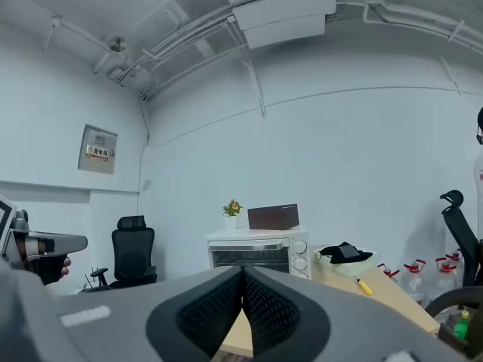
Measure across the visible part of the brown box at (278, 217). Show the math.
True size ≈ 21.7 cm
Opposite edges: (249, 220), (297, 216)
Size in the image = √((297 - 249)² + (220 - 216)²) = 48 px
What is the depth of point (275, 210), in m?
0.609
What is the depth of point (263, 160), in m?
1.397
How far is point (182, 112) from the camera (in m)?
1.775
